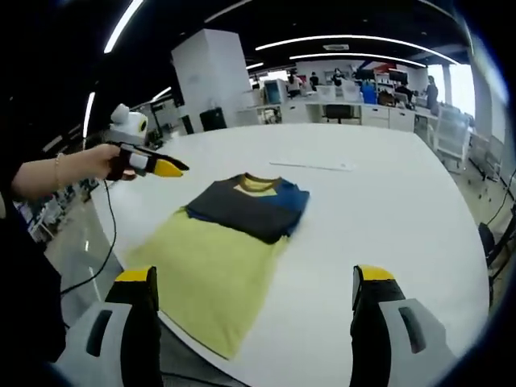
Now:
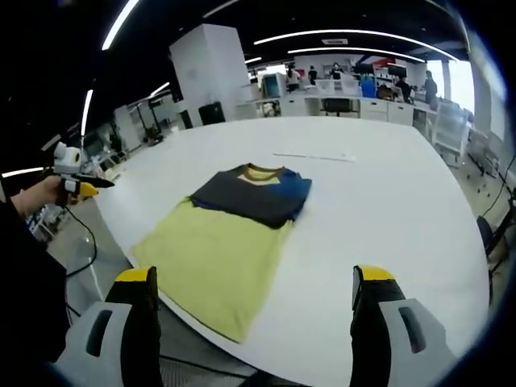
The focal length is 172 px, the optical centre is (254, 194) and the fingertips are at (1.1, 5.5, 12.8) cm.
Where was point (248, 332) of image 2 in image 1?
[238, 348]
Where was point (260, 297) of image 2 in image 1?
[251, 313]
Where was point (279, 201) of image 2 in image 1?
[275, 214]
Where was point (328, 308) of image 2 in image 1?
[324, 322]
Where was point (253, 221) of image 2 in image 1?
[247, 235]
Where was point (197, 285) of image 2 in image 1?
[188, 299]
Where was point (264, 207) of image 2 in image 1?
[259, 220]
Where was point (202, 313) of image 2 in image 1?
[193, 327]
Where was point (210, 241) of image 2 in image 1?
[203, 254]
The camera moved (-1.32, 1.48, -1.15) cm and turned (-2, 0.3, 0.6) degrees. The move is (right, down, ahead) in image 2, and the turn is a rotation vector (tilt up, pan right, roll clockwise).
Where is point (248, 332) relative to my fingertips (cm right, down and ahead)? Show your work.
In image 1: (238, 348)
Lens distortion: too large to triangulate
Estimated depth ~ 18.4 cm
Right of the camera ~ -0.9 cm
Down from the camera ~ 19.7 cm
Offset = (right, down, depth) - fingertips = (-0.9, 19.7, 18.4) - (1.1, 5.5, 12.8) = (-2.0, 14.2, 5.6) cm
Between the fingers? no
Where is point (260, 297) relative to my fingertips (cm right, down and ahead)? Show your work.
In image 1: (251, 313)
Lens distortion: too large to triangulate
Estimated depth ~ 22.9 cm
Right of the camera ~ 0.8 cm
Down from the camera ~ 15.8 cm
Offset = (right, down, depth) - fingertips = (0.8, 15.8, 22.9) - (1.1, 5.5, 12.8) = (-0.3, 10.3, 10.1) cm
Between the fingers? no
